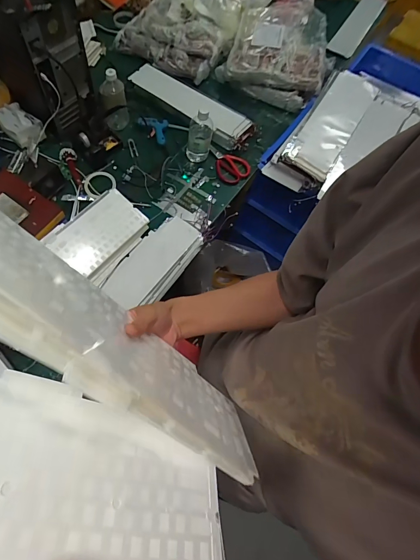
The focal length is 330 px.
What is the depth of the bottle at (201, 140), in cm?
99.5
